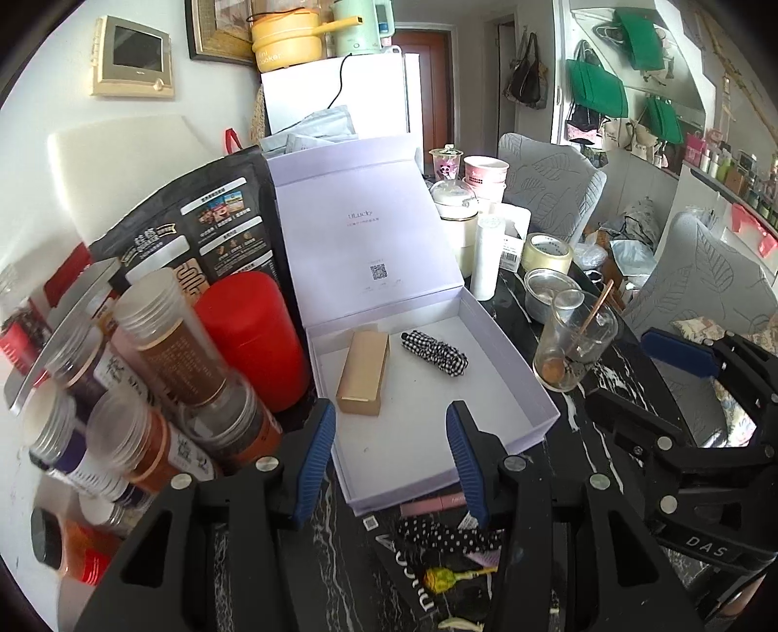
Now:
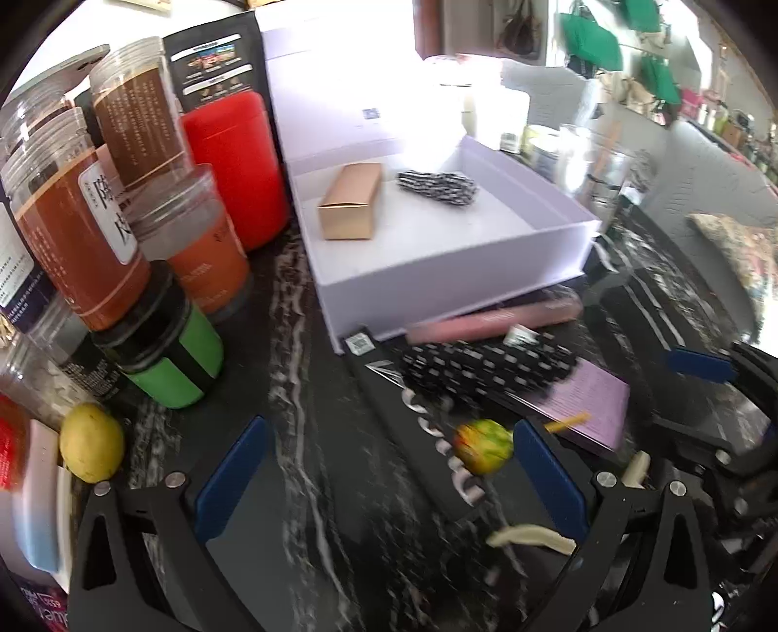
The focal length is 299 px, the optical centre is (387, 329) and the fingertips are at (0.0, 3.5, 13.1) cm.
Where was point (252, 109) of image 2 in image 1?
[272, 310]
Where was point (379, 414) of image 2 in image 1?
[381, 563]
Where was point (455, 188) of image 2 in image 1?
[450, 361]
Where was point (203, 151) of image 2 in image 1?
[236, 356]
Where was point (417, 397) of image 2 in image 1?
[403, 555]
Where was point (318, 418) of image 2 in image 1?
[345, 556]
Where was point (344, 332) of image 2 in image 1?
[361, 514]
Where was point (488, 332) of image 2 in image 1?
[455, 507]
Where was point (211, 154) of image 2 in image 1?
[243, 359]
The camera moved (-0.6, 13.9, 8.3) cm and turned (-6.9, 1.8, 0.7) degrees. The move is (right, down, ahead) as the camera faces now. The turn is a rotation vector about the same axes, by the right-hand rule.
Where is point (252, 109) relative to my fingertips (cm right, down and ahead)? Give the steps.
Match in image 1: (272, 310)
Lens distortion: too large to triangulate
Depth by eye ≈ 18.5 cm
Right of the camera ≈ -11.6 cm
Down from the camera ≈ -18.9 cm
Offset = (right, down, depth) − fingertips = (-11.6, -18.9, 18.5) − (0.0, 3.5, 13.1) = (-11.6, -22.4, 5.4) cm
Between the fingers? no
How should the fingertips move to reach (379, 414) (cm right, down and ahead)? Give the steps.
Match in image 1: (381, 563)
Lens distortion: too large to triangulate
Depth by eye ≈ 14.6 cm
Right of the camera = (x − centre x) × depth / focal length = (379 − 387) × 14.6 / 299 = -0.4 cm
Down from the camera = (y − centre y) × depth / focal length = (414 − 329) × 14.6 / 299 = 4.2 cm
Offset = (right, down, depth) − fingertips = (-0.4, 4.2, 14.6) − (0.0, 3.5, 13.1) = (-0.4, 0.7, 1.5) cm
Between the fingers? maybe
